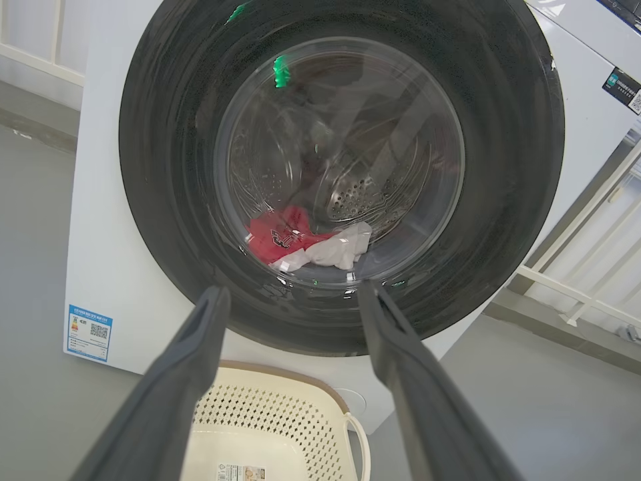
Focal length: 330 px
The drum near (357, 194) and the spot at (493, 398): which one is nearer to the camera?
The drum near (357, 194).

distance from camera to the spot at (252, 262)? Roughly is fine. Say it as you would aloud.
Forty-two centimetres.

Is the spot at (242, 407) nearer to the camera than the spot at (611, 405), or the other way round?
The spot at (242, 407).

camera to the spot at (366, 118) longer than camera to the spot at (102, 343)? Yes or no?
No.

the depth at the spot at (45, 291)? Roughly is fine. Say it as you would aloud.
Fifty-seven centimetres.

